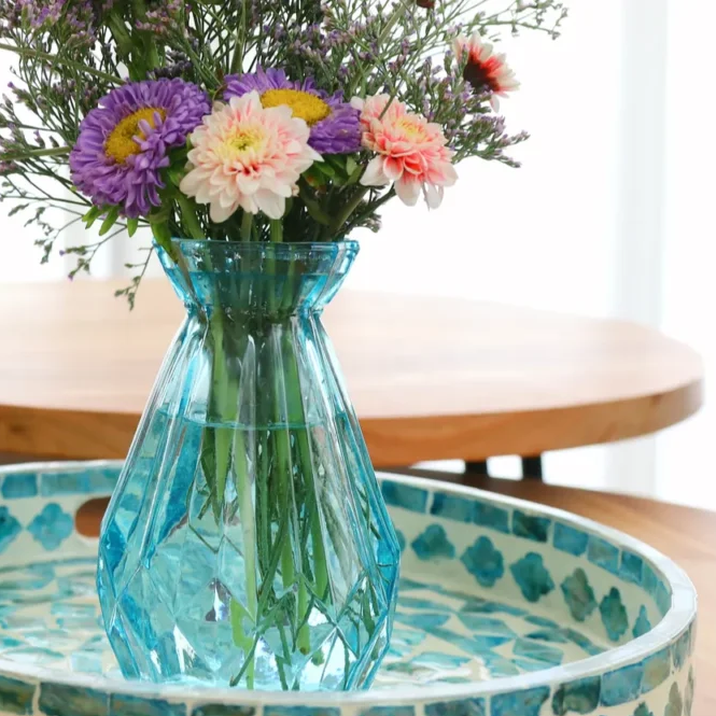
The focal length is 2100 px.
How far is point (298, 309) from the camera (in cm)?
86.7
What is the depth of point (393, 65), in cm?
84.6
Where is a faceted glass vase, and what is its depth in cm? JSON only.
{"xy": [250, 489], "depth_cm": 86.6}
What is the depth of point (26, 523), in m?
1.16
